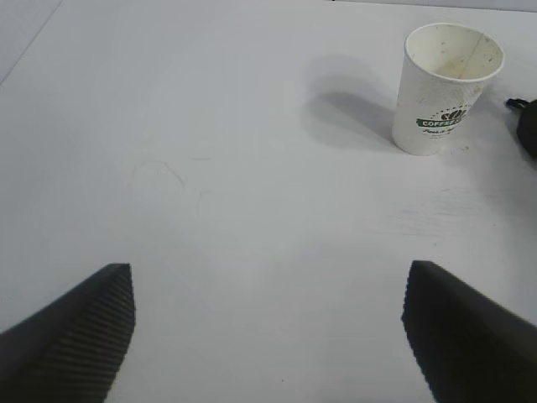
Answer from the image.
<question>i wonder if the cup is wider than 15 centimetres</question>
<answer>no</answer>
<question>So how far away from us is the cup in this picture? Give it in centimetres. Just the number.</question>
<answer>44.9</answer>
